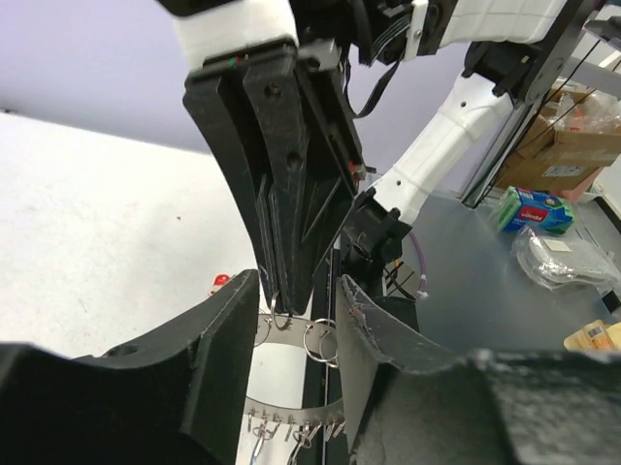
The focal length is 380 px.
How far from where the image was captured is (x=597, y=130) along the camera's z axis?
82.6 centimetres

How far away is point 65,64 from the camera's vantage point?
0.729 meters

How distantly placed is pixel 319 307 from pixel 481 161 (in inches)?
18.35

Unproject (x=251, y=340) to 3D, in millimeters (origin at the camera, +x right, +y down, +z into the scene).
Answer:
(-20, 36, 134)

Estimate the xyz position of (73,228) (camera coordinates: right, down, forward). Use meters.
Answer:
(-0.357, -0.013, 0.574)

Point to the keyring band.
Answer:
(291, 341)

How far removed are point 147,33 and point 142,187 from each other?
10.97 inches

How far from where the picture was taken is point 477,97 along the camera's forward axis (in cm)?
43.0

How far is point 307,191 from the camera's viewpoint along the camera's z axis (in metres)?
0.202

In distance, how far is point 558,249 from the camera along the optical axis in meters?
0.669

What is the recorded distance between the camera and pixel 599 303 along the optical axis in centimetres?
67.6

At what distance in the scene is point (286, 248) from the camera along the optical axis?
195 mm

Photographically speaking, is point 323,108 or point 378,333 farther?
point 323,108

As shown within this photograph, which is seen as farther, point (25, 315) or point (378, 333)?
point (25, 315)

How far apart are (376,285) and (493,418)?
0.579 meters

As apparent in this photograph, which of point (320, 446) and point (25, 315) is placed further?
point (25, 315)

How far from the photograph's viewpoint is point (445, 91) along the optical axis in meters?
0.708
